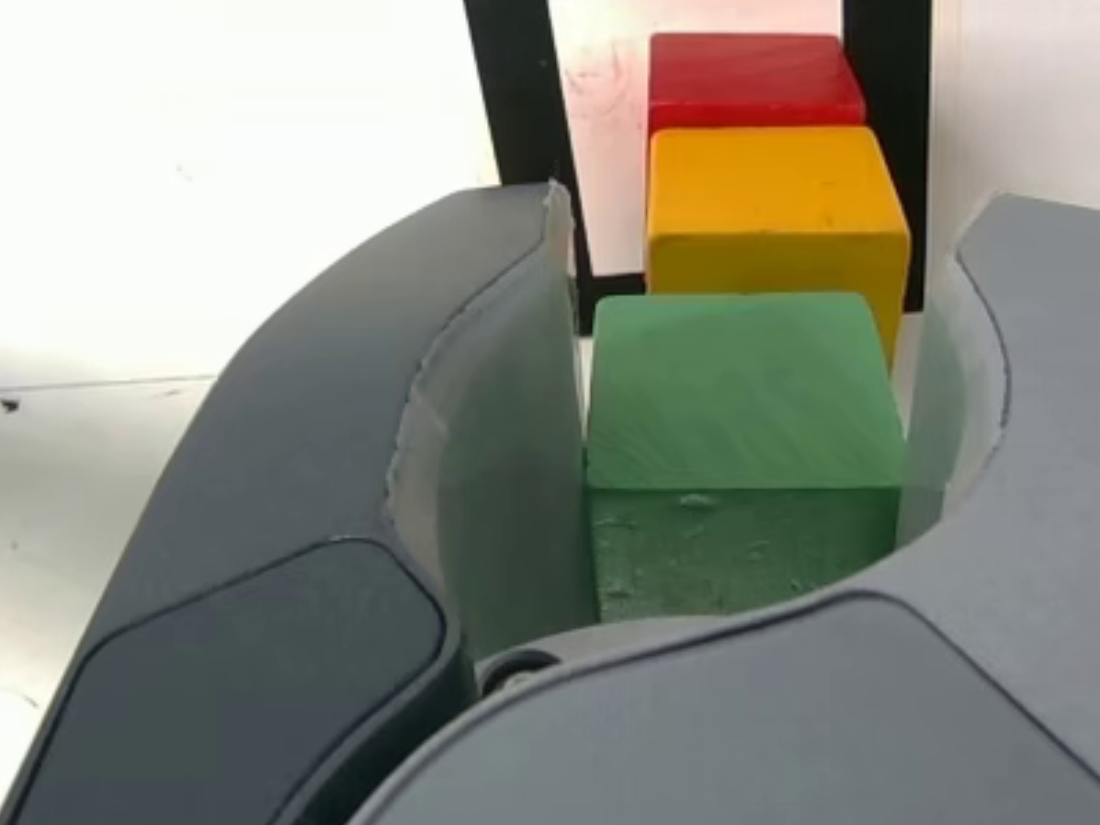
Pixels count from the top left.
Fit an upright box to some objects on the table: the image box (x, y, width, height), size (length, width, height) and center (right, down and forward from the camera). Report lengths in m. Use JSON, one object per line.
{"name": "red block", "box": [648, 33, 218, 102], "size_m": [0.039, 0.006, 0.039], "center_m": [0.039, -0.067, 0.206]}

